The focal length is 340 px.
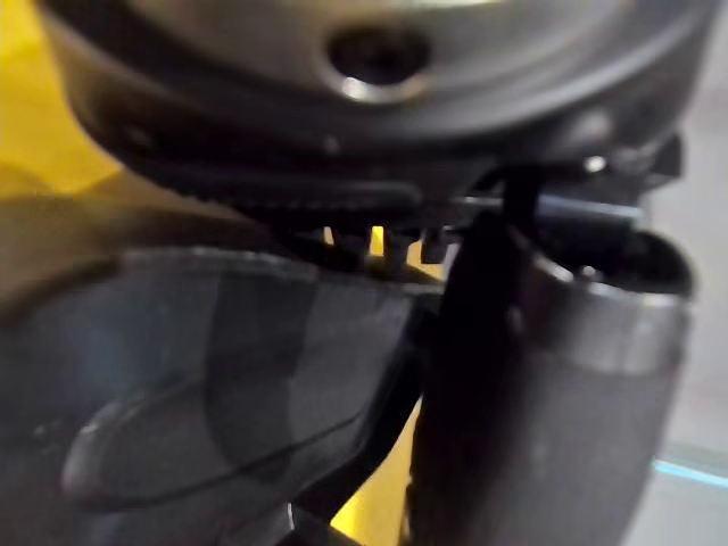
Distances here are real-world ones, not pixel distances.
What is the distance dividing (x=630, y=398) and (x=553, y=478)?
0.055 ft

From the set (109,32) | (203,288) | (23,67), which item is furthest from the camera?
(23,67)

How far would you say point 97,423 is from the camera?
0.058 meters

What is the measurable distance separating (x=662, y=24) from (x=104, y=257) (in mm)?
79

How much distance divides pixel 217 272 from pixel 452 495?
0.060m

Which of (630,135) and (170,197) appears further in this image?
(170,197)

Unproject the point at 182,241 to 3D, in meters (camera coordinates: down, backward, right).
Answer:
(-0.008, -0.057, -0.033)

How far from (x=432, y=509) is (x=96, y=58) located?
9.0 centimetres

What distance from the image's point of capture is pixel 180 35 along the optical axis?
0.039 metres

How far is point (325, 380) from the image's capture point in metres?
0.094

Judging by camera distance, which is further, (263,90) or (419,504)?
(419,504)

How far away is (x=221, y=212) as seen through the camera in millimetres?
71

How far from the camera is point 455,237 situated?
0.282 feet

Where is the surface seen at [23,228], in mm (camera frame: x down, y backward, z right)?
(-10, -52, -56)

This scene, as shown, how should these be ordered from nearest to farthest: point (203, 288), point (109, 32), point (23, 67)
point (109, 32), point (203, 288), point (23, 67)

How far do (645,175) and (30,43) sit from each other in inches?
5.77

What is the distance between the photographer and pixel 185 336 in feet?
0.210

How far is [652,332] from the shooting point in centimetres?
4.5

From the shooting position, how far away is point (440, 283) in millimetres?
110

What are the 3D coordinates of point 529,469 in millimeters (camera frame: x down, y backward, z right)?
(28, -53, 23)

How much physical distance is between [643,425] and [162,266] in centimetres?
7.7

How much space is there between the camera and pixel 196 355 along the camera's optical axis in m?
0.067
